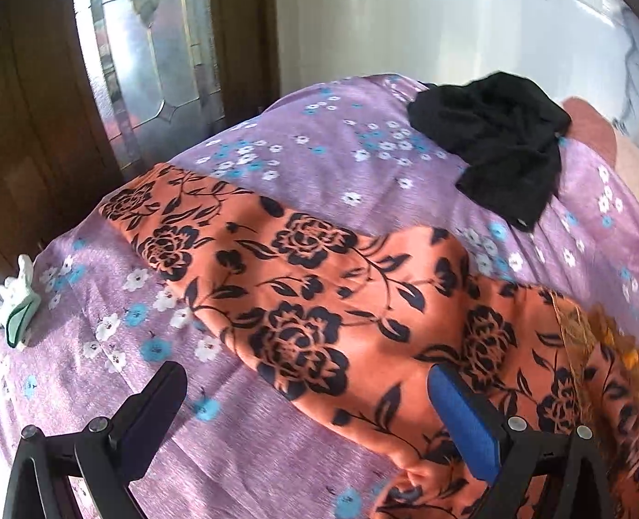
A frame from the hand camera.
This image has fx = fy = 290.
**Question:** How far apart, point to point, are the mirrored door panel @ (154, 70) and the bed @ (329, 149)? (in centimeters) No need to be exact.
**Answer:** I get 55 cm.

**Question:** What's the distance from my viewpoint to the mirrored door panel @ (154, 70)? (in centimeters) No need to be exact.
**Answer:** Looks like 50 cm.

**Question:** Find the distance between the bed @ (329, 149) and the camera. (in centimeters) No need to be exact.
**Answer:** About 37 cm.

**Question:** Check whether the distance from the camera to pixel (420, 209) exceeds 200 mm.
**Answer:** yes

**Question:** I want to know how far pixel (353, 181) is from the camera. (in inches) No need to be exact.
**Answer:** The depth is 13 in.

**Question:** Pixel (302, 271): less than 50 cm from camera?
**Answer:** yes

